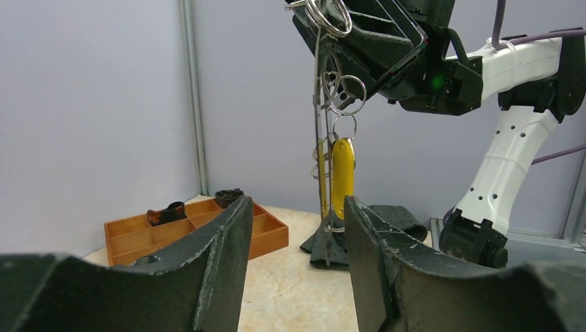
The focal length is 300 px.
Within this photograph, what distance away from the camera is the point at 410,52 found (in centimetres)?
19.9

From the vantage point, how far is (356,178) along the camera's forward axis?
833 mm

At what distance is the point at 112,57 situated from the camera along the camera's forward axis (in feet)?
2.262

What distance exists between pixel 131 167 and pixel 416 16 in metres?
0.742

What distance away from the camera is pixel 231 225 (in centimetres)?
10.5

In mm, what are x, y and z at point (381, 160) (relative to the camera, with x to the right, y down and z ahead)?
(222, -16, 795)

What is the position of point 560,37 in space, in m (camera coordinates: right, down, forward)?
(0.349, -0.171, 0.393)

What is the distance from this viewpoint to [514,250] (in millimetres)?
657

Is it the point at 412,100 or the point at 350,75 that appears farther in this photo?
the point at 412,100

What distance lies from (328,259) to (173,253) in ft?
1.785

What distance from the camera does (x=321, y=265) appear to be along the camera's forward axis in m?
0.608

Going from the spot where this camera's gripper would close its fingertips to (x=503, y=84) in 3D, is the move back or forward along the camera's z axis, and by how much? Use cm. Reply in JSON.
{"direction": "forward", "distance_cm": 21.9}

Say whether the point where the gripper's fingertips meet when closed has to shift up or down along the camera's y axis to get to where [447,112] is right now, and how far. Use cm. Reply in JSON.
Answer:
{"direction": "up", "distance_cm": 7.9}

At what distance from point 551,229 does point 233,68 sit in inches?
36.55

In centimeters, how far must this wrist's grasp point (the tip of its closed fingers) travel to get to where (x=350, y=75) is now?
9.4

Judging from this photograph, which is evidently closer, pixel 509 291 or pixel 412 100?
pixel 509 291

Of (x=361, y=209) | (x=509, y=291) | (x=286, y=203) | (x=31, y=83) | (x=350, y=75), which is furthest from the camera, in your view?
(x=286, y=203)

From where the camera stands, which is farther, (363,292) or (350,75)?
(350,75)

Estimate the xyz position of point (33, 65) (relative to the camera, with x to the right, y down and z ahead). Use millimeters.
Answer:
(-489, -186, 546)

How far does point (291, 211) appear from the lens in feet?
2.845

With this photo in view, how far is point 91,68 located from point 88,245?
1.303 feet

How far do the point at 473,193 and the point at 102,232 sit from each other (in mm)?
784

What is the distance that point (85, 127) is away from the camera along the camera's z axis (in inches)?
25.41

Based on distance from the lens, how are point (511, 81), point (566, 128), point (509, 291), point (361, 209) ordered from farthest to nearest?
point (566, 128) → point (511, 81) → point (361, 209) → point (509, 291)

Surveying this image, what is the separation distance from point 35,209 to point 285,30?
0.688 metres

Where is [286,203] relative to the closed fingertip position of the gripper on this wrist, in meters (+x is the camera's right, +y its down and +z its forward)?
(-0.035, 0.097, 0.777)

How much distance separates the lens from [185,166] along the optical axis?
0.954 meters
